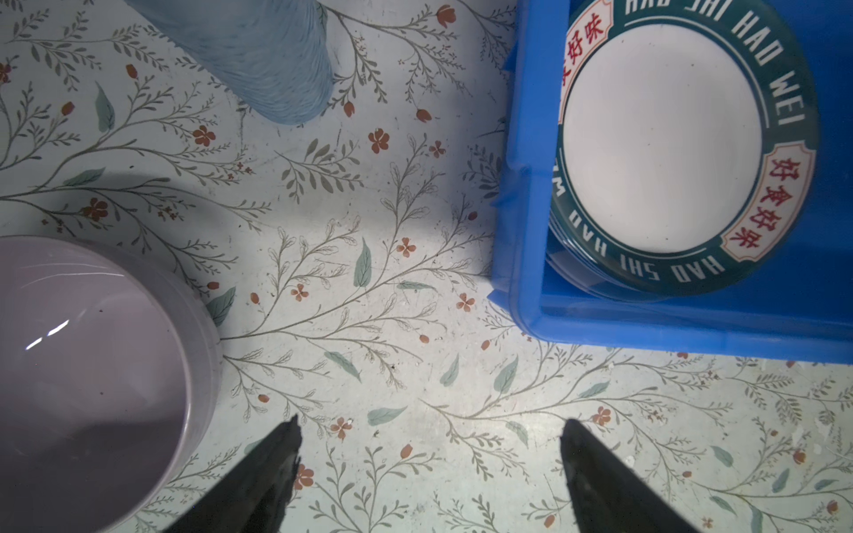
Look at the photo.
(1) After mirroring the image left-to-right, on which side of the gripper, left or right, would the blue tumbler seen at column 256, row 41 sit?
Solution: Right
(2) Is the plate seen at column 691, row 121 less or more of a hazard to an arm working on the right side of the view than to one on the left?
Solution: More
